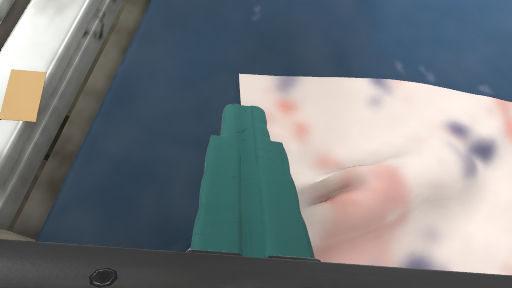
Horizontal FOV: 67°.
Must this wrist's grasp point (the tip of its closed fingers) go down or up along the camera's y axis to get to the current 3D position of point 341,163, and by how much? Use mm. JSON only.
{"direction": "down", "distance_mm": 23}

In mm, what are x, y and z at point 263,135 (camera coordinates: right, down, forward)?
(3, -4, 167)

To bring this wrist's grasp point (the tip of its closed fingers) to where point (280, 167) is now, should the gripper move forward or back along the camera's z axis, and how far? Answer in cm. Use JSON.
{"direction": "back", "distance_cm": 6.7}

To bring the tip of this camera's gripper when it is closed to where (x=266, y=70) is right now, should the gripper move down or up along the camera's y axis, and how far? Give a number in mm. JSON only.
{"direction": "up", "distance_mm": 43}

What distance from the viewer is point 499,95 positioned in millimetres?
295

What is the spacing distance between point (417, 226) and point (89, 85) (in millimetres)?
252

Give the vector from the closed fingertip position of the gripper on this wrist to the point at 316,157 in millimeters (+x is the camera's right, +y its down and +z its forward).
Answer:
(48, 19, 55)

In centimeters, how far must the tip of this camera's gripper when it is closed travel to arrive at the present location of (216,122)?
5.9

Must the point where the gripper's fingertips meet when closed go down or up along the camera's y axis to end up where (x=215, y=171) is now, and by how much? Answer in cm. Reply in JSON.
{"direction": "down", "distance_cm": 1.9}

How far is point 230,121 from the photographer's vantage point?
178 mm

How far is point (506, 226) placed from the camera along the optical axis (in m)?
0.26

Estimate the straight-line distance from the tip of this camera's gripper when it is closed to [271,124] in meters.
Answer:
0.06

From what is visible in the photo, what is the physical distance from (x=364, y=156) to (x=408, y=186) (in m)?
0.04

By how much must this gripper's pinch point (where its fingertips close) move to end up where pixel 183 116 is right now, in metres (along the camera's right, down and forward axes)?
(-0.042, -0.009, 0.054)

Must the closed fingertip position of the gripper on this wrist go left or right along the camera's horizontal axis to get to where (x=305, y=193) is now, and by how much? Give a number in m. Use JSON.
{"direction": "right", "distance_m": 0.039}

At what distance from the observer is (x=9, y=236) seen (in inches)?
8.98

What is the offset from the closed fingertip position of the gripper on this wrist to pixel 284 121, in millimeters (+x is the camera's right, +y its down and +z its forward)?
(27, -6, 58)

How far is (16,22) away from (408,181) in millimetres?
292

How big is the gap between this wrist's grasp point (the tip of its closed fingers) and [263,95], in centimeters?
7.0

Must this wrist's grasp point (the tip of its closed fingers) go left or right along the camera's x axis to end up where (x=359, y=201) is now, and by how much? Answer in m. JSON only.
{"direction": "right", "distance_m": 0.067}
